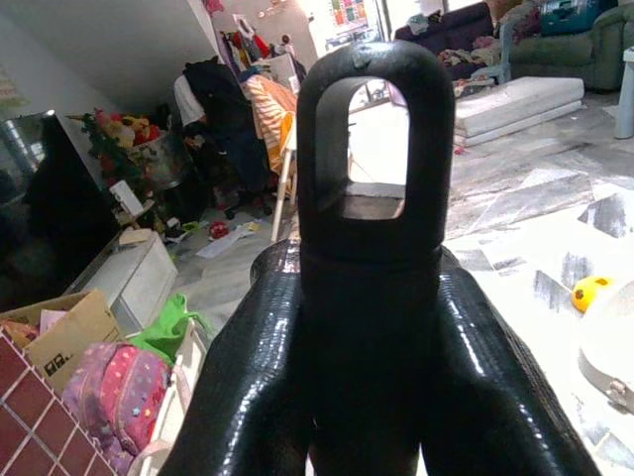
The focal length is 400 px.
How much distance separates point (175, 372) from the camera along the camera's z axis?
880mm

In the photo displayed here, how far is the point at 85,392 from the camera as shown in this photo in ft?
2.283

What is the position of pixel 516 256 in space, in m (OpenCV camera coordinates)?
(0.747, 0.088, 1.484)

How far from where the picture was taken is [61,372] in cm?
77.0

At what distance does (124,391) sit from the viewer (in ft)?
2.389

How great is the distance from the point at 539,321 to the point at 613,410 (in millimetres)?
315

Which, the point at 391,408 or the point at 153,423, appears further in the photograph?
the point at 153,423

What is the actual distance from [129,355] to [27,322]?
0.315 meters

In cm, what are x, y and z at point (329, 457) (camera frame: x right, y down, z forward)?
(0.2, 4.2, 7.5)

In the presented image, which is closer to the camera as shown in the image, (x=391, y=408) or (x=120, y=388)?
(x=391, y=408)

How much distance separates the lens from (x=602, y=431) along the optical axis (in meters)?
0.875

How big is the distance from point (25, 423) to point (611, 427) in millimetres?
1085

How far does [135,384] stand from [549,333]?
1087mm

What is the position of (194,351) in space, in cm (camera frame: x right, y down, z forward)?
(-30.2, 29.5, 99.2)

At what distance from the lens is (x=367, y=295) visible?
60 mm

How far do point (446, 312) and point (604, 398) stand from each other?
45.44 inches

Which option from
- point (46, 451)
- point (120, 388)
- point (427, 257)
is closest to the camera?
point (427, 257)

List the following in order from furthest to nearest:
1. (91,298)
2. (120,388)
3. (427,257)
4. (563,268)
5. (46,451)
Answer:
(563,268), (91,298), (120,388), (46,451), (427,257)

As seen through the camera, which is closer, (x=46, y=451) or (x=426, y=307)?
(x=426, y=307)

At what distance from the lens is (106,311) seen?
0.927 m

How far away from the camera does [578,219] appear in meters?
1.566

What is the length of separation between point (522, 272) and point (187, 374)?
114.5 centimetres

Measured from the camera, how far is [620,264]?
129.3 cm
